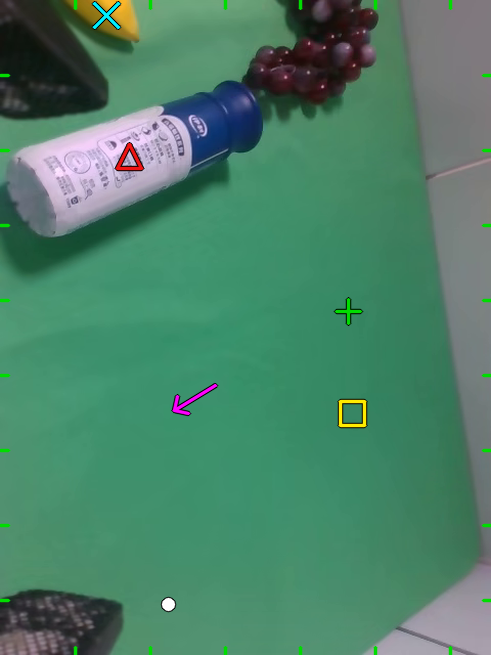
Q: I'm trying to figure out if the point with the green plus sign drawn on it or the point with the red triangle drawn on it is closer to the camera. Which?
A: The point with the red triangle drawn on it.
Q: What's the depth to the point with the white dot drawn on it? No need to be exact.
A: Roughly 16 in.
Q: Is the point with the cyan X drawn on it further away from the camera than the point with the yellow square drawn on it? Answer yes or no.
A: No.
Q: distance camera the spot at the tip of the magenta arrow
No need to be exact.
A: Roughly 16 in.
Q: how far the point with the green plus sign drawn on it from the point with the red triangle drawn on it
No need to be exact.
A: Roughly 10 in.
